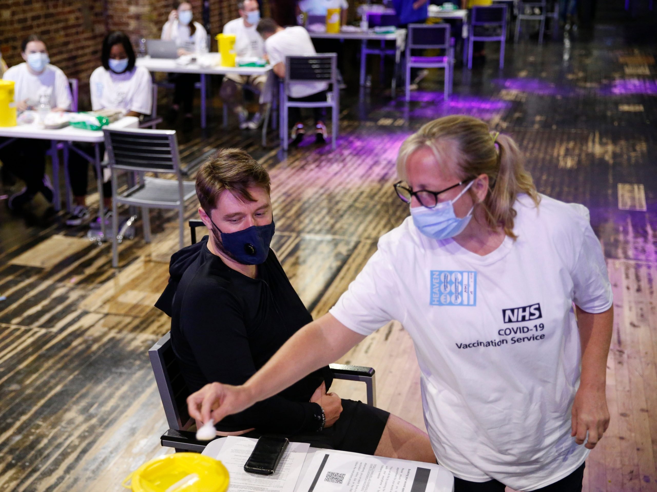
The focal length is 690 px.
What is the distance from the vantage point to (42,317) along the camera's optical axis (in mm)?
3646

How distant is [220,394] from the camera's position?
127 centimetres

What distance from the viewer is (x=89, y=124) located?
4445mm

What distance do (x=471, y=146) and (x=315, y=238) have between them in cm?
326

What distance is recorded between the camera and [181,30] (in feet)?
25.1

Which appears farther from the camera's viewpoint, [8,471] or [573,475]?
[8,471]

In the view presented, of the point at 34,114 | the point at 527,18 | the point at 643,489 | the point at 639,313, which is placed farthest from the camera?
the point at 527,18

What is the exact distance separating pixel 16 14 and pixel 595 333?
21.4 feet

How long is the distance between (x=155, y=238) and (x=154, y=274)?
1.90ft

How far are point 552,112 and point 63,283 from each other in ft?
18.9

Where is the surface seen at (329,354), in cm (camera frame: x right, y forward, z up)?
(0, 149, -24)

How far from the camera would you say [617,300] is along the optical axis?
3.76m

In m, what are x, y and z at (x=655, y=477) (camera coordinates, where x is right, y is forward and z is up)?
(1.17, 2.47, -0.83)

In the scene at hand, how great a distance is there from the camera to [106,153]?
4.38 metres

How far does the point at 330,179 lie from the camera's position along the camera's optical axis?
5809 millimetres

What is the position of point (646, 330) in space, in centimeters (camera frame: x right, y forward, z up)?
(160, 346, -43)

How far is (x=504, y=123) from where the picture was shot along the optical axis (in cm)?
732

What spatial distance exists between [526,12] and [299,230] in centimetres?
1002

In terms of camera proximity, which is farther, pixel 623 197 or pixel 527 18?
pixel 527 18

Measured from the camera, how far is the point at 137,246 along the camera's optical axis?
4.50 meters

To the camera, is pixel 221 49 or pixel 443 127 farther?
pixel 221 49

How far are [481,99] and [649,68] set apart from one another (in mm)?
3413

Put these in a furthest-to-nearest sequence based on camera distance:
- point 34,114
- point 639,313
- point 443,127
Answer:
1. point 34,114
2. point 639,313
3. point 443,127
